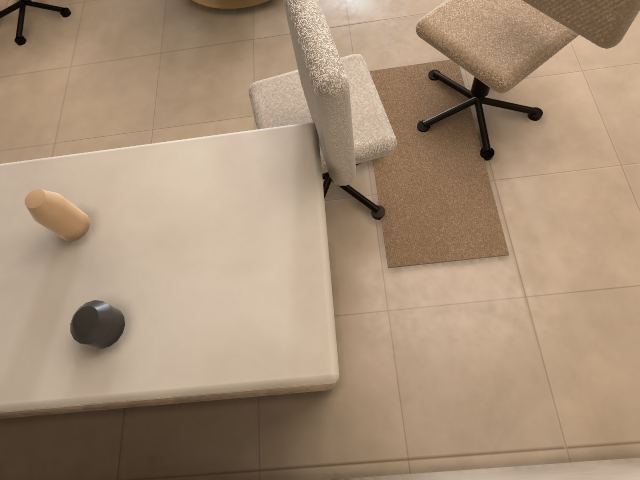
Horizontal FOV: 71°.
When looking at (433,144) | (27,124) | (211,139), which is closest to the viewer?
(211,139)

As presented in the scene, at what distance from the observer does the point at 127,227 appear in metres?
1.38

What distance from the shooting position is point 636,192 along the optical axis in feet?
6.91

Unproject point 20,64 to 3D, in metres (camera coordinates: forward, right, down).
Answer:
(2.962, -1.971, -1.155)

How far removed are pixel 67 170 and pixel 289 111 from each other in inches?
32.88

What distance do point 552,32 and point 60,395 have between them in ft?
7.04

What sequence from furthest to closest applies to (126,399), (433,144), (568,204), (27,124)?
(27,124) > (433,144) > (568,204) > (126,399)

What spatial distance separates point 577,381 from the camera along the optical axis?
5.946 feet

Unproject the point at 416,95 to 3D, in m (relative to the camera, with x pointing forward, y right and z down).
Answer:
(2.464, 0.528, -0.791)

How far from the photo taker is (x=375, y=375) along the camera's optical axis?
1913 millimetres

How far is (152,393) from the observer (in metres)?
1.17

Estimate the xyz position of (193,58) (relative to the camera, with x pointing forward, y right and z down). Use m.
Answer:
(2.797, -0.786, -1.128)

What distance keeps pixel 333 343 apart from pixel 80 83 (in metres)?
2.58

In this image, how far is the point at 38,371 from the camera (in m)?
1.23

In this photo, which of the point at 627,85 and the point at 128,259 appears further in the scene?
the point at 627,85

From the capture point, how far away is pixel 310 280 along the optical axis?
1238mm

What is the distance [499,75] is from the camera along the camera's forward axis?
5.808ft

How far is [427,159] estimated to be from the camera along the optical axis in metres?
2.29

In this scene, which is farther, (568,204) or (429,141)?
(429,141)

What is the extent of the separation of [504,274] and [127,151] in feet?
5.33

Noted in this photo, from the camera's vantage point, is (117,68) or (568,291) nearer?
(568,291)

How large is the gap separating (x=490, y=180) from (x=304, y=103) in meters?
1.02

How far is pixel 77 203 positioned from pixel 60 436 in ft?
3.83
